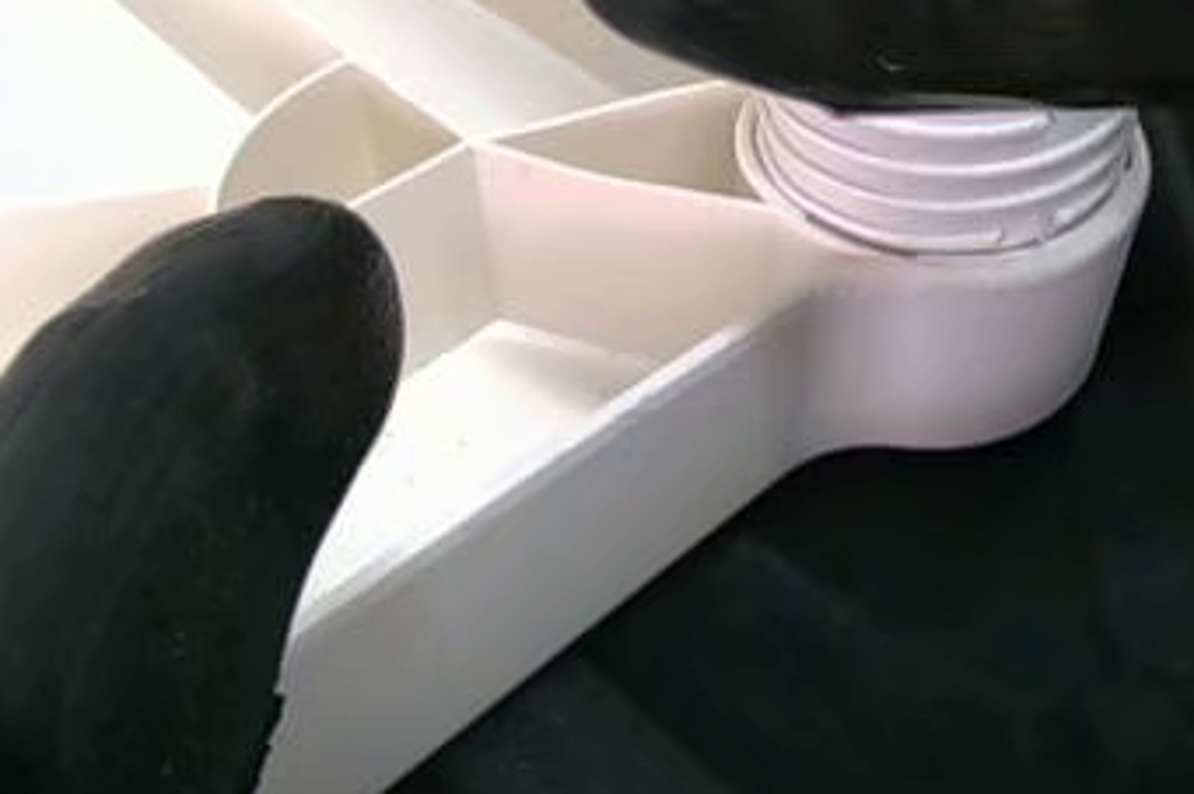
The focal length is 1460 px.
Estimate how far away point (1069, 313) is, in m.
0.18
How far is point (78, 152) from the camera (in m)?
0.21
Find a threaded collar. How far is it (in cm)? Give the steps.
Position in the image: (947, 162)
Edges: (739, 171), (1110, 186)
Apparent span = √((1110 - 739)² + (186 - 171)²) = 371 px
Physical span ≈ 4.4 cm
Distance = focal length · physical span / apparent span = 1460 · 4.4 / 371 = 17.3 cm
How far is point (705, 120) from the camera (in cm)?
18.5
